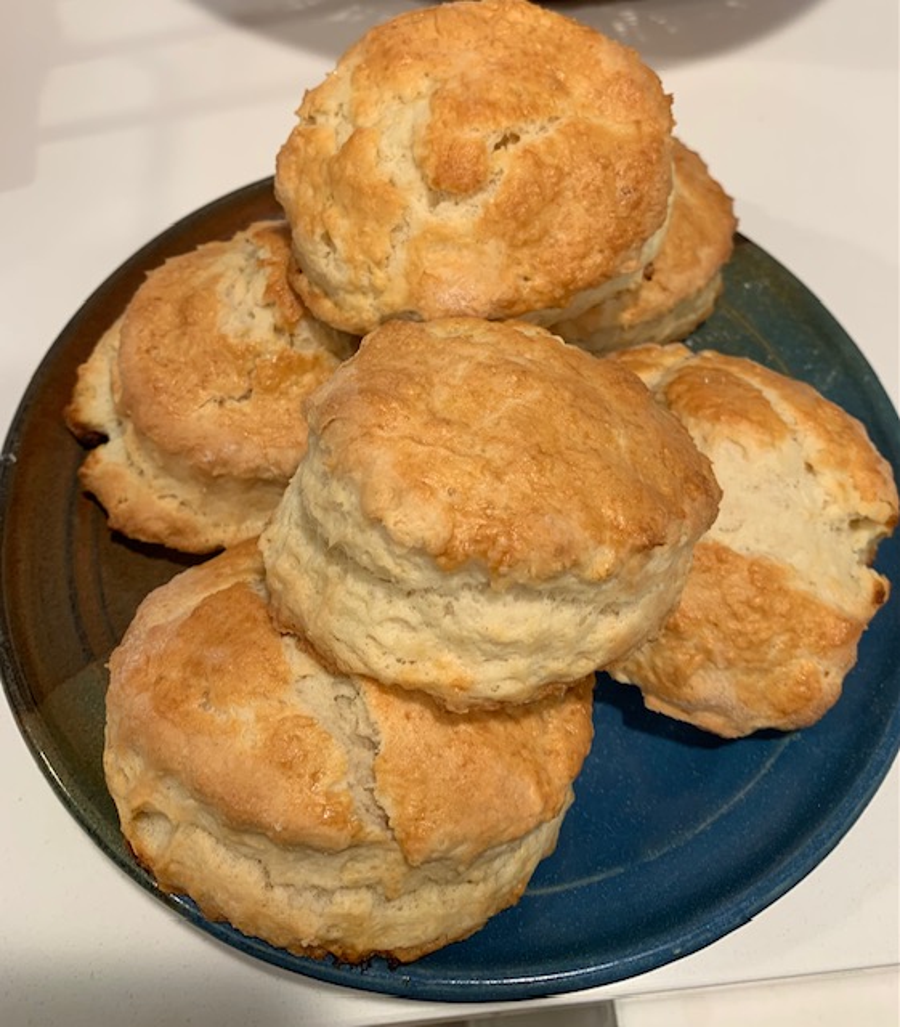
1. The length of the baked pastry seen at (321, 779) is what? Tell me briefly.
Somewhere around 2.8 inches.
